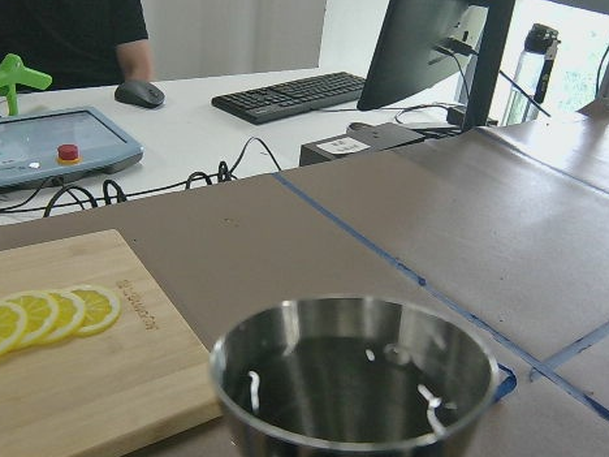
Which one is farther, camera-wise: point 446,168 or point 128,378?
Point 446,168 is farther.
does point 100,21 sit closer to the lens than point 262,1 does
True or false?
True.
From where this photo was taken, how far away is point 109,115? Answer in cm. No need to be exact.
It's roughly 114cm from the lens.
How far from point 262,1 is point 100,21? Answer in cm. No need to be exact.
I'd say 114cm.
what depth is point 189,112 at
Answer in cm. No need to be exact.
I'd estimate 121cm.
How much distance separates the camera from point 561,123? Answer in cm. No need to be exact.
Roughly 110cm.
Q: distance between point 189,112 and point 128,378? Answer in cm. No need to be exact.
It's about 88cm.
